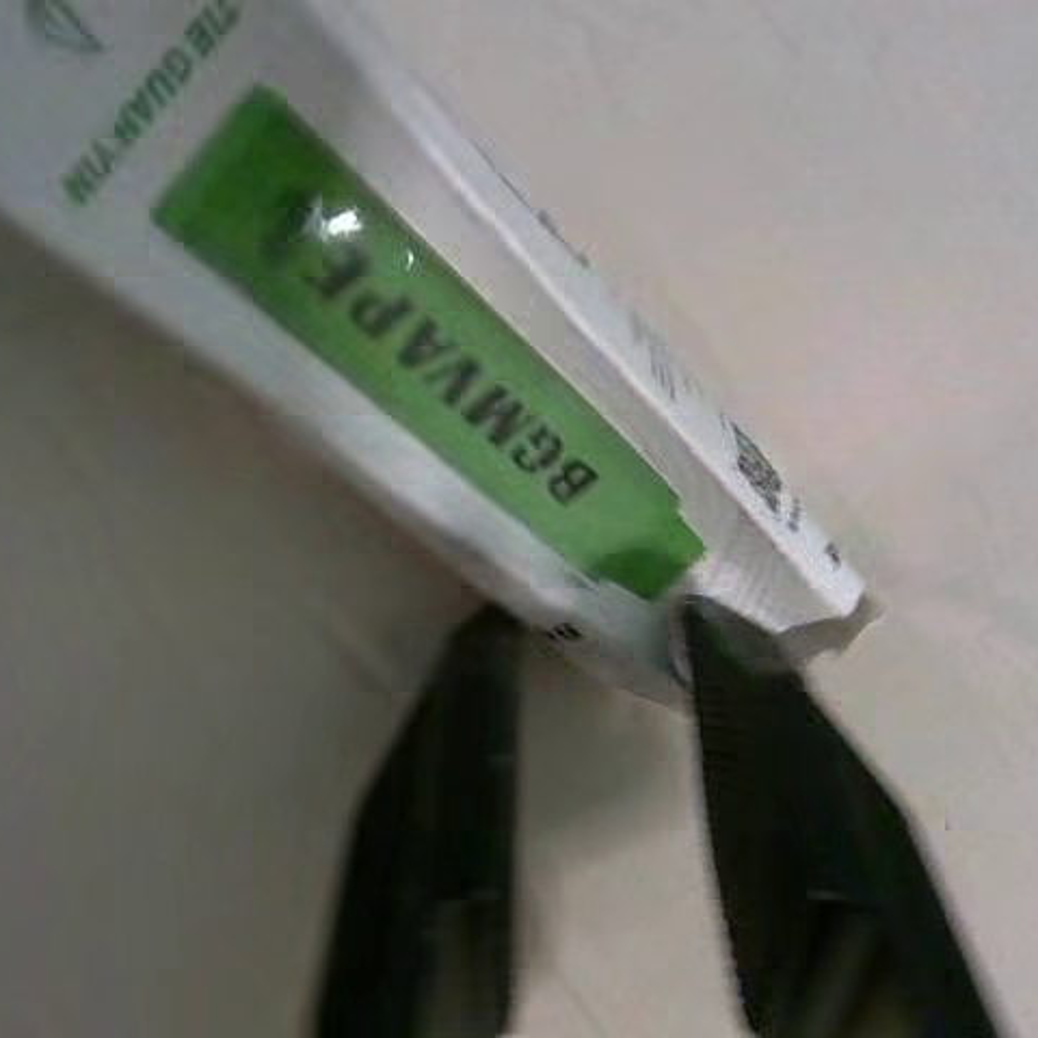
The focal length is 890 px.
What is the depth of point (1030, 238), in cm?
13.1
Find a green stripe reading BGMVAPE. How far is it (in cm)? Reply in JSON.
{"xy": [267, 206], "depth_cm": 6.6}
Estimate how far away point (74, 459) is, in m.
0.087
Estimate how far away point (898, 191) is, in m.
0.123
